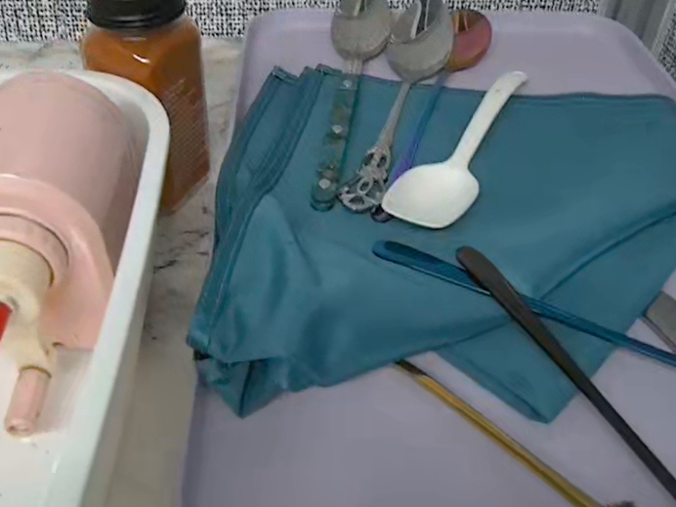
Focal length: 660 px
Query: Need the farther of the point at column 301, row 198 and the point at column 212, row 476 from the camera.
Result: point at column 301, row 198
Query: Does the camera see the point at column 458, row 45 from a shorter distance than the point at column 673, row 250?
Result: nope
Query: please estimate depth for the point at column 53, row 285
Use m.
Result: 0.214
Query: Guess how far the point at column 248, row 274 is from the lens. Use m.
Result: 0.253
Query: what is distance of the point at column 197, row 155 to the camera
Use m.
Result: 0.327
